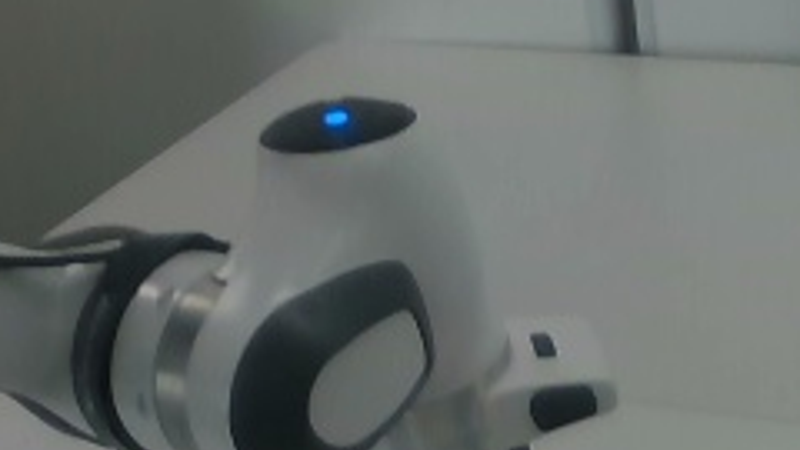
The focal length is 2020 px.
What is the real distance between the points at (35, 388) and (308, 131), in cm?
16.5
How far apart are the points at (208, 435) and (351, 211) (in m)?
0.11
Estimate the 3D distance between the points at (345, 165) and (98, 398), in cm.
14.8
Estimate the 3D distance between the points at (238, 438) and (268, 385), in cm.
2.6
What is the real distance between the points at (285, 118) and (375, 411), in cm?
13.6
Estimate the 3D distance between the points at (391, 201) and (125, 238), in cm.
13.0
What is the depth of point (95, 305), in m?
0.87
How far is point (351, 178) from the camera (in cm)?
85.5
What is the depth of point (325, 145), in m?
0.85
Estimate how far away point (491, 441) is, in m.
0.95
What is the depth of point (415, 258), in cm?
88.5
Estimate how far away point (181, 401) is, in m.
0.84
